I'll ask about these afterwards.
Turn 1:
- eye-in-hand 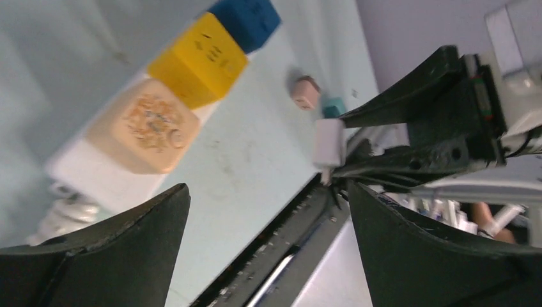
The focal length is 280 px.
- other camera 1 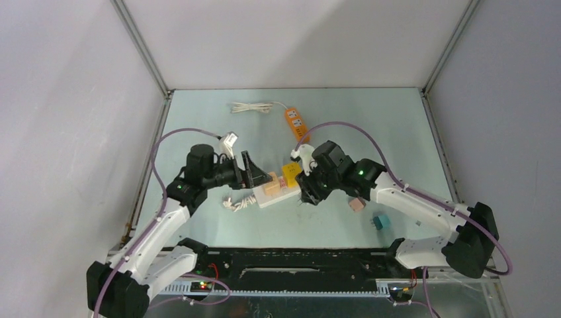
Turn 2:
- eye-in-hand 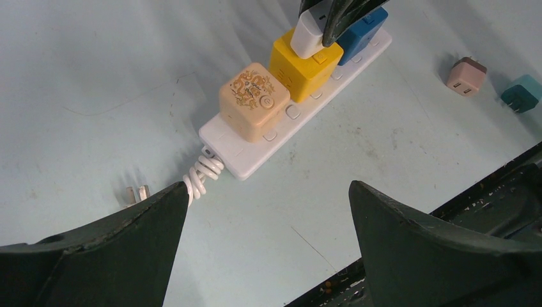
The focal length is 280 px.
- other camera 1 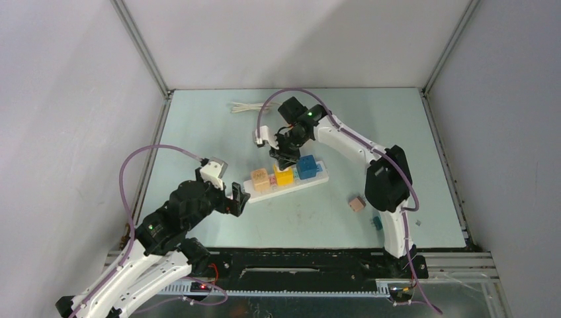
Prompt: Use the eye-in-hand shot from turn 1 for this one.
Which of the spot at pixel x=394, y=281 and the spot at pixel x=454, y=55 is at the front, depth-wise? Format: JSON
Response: {"result": "spot at pixel x=394, y=281"}

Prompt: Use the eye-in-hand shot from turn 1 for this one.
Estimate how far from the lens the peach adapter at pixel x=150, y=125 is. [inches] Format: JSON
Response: {"result_in": 7.8}

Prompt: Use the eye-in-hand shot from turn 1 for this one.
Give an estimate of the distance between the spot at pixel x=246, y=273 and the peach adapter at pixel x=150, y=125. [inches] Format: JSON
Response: {"result_in": 10.1}

